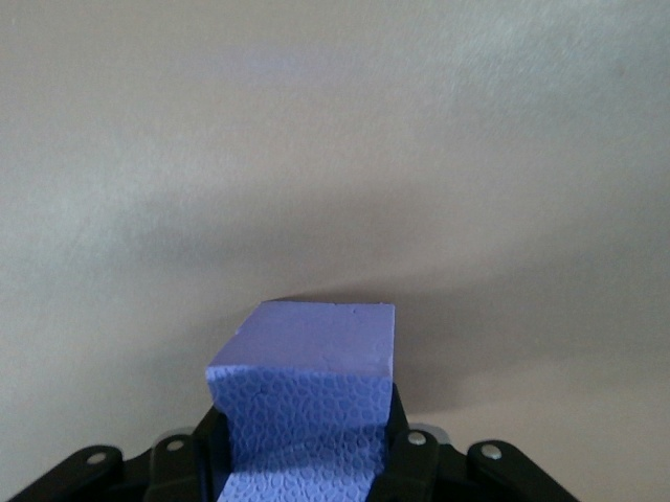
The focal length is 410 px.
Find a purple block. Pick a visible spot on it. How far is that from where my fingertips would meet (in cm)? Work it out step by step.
Where the fingertips would meet: pixel (310, 400), depth ≈ 16.4 cm
Purple block: pixel (300, 381), depth ≈ 11.9 cm
Ahead = object depth − fingertip depth = 11.9 − 16.4 = -4.5 cm
Right of the fingertips ≈ 0.0 cm
Down from the fingertips ≈ -2.2 cm
Distance = √(ahead² + right² + down²) = √((-4.5)² + 0.0² + (-2.2)²) = 5.0 cm
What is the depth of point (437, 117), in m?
0.16
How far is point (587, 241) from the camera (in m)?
0.16
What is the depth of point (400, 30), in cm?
14.9
